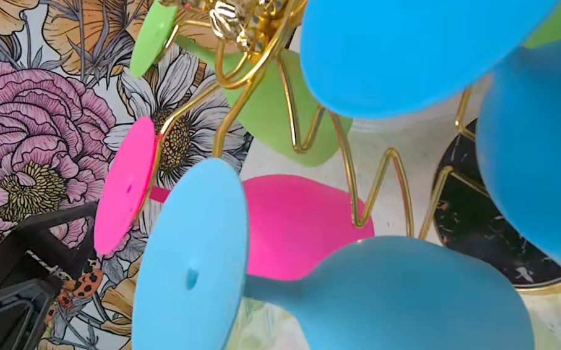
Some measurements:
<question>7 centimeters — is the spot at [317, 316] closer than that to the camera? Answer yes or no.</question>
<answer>No</answer>
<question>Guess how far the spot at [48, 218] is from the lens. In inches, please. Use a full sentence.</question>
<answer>The range from the camera to the spot at [48, 218] is 13.5 inches.</answer>
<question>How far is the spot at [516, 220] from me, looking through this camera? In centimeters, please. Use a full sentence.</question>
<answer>The distance from the camera to the spot at [516, 220] is 15.3 centimeters.</answer>
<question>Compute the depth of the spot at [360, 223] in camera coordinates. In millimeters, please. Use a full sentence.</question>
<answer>The camera sees the spot at [360, 223] at a depth of 259 millimeters.</answer>
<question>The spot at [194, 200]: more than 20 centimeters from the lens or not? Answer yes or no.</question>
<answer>No</answer>
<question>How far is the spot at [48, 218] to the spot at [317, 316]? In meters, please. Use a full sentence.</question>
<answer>A straight line from the spot at [48, 218] to the spot at [317, 316] would be 0.276 meters long.</answer>
